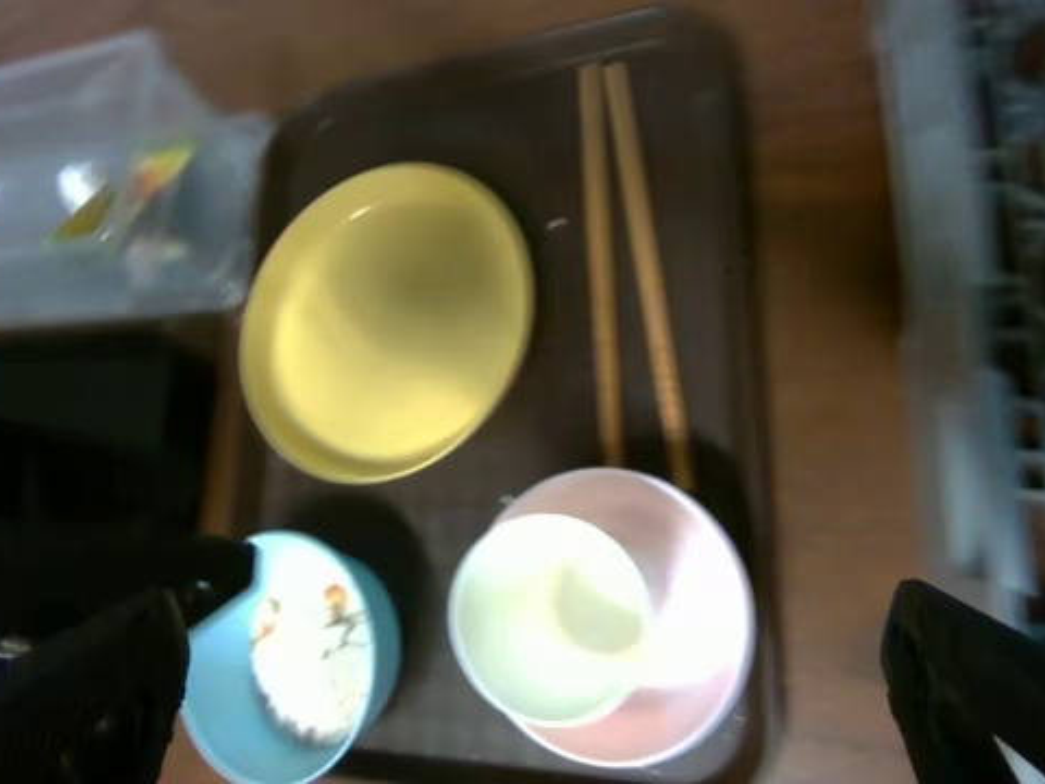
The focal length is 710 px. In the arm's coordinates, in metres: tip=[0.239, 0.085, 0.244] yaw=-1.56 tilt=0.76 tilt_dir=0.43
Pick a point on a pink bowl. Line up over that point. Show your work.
Pink bowl: at (645, 512)
Spot straight below the gripper: (714, 599)
Error right in the picture ~ -0.026 m
Error up in the picture ~ 0.035 m
Picture right, in the arm's axes = (cos(yaw), sin(yaw)) = (cos(-1.56), sin(-1.56)) = (0.011, -1.000)
Picture up, in the arm's axes = (-sin(yaw), cos(yaw)) = (1.000, 0.011)
Move = error right * picture right + error up * picture up = -0.026 * (0.011, -1.000) + 0.035 * (1.000, 0.011) = (0.035, 0.026) m
Target = tip + move = (0.239, 0.085) + (0.035, 0.026) = (0.274, 0.111) m
Length of the move = sqrt(0.035**2 + 0.026**2) = 0.044 m
Lined up before the move (within 0.02 m)? 0.044 >= 0.02, so no
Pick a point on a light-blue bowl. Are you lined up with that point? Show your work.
Light-blue bowl: at (249, 750)
Spot straight below the gripper: (714, 599)
Error right in the picture ~ -0.236 m
Error up in the picture ~ -0.080 m
Picture right, in the arm's axes = (cos(yaw), sin(yaw)) = (cos(-1.56), sin(-1.56)) = (0.011, -1.000)
Picture up, in the arm's axes = (-sin(yaw), cos(yaw)) = (1.000, 0.011)
Move = error right * picture right + error up * picture up = -0.236 * (0.011, -1.000) + (-0.080) * (1.000, 0.011) = (-0.083, 0.235) m
Target = tip + move = (0.239, 0.085) + (-0.083, 0.235) = (0.156, 0.320) m
Length of the move = sqrt((-0.083)**2 + 0.235**2) = 0.249 m
Lined up (within 0.02 m)? 0.249 >= 0.02, so no
